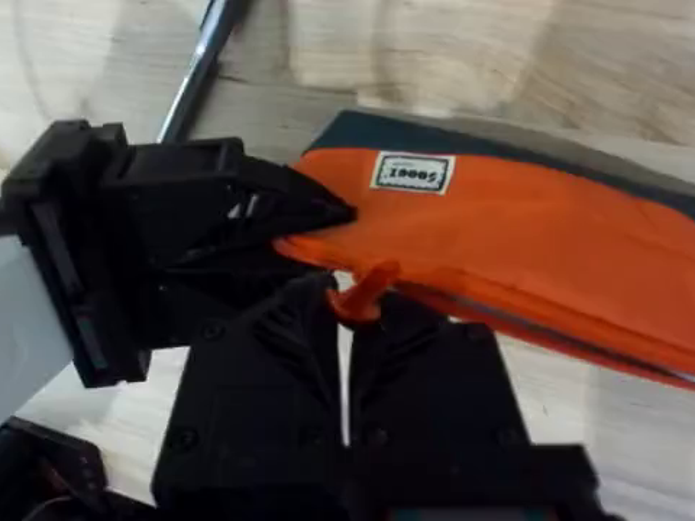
> The spot at pixel (x=123, y=190) is how far from the camera?
[A] 1998 mm
[B] 420 mm
[C] 917 mm
[D] 193 mm
D
> Order the spot at pixel (x=621, y=99) and the spot at pixel (x=474, y=330) by distance to the camera: which is closest?
[A] the spot at pixel (x=621, y=99)
[B] the spot at pixel (x=474, y=330)
B
> Is the spot at pixel (x=598, y=48) nearer to the point the photo was taken from than the spot at pixel (x=646, y=320)?
[A] Yes
[B] No
B
> What's the range from the camera to the spot at pixel (x=652, y=77)?
[A] 237 mm
[B] 134 mm
[C] 419 mm
A
